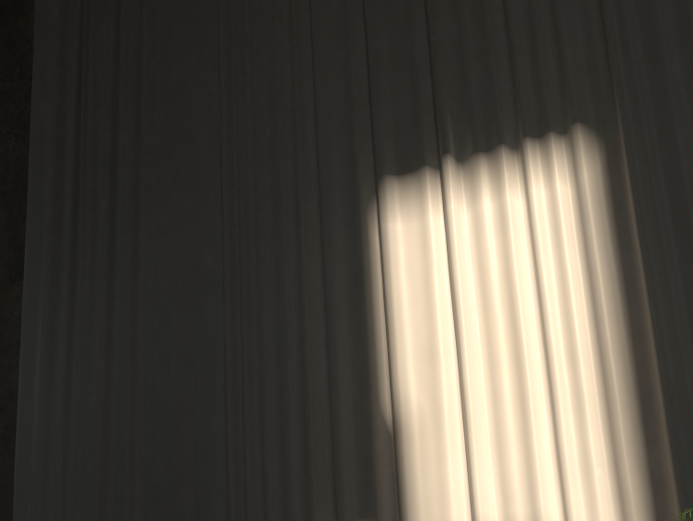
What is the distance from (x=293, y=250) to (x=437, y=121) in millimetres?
1638

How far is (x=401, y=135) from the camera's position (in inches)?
283

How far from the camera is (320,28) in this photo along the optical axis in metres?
7.92

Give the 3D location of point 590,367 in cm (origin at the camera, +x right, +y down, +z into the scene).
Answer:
(177, 77, 587)

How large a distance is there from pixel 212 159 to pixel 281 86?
942 millimetres

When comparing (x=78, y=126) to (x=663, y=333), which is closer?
(x=663, y=333)

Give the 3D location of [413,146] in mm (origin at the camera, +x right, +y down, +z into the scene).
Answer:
(559, -937, 7097)

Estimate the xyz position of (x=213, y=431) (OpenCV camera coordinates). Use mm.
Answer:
(-1182, 1503, 7025)

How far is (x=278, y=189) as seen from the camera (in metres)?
7.53

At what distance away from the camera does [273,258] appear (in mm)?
7377

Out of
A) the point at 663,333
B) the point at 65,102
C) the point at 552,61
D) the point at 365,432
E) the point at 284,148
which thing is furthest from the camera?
the point at 65,102

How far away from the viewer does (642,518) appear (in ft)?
17.5

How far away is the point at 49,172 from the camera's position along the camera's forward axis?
8952 millimetres

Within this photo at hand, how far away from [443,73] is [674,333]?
2903 millimetres

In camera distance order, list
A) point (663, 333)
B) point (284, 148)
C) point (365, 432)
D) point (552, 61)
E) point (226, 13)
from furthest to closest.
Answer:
point (226, 13), point (284, 148), point (552, 61), point (365, 432), point (663, 333)

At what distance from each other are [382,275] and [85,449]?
11.1 feet

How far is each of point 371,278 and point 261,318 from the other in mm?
1071

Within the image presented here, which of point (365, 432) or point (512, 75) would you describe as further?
point (512, 75)

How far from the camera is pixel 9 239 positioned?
9179 millimetres

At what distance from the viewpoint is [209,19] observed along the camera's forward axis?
339 inches

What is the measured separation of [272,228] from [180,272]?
39.9 inches

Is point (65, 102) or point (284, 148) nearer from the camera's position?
point (284, 148)

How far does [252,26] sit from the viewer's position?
8297 millimetres
